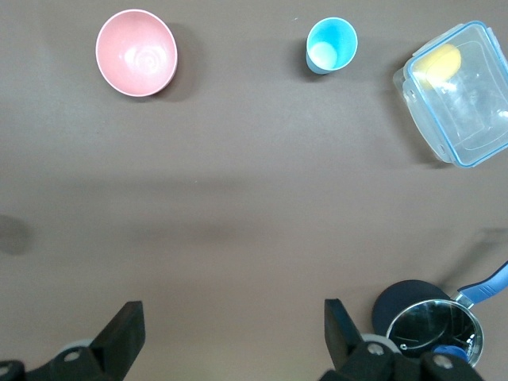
- From this vantage point, how far off is the blue cup at pixel (332, 40)? Roughly is fine.
- 20 inches
- How wide is the blue cup at pixel (332, 40), so I know how far to open the claw? Roughly is fine.
- 3 inches
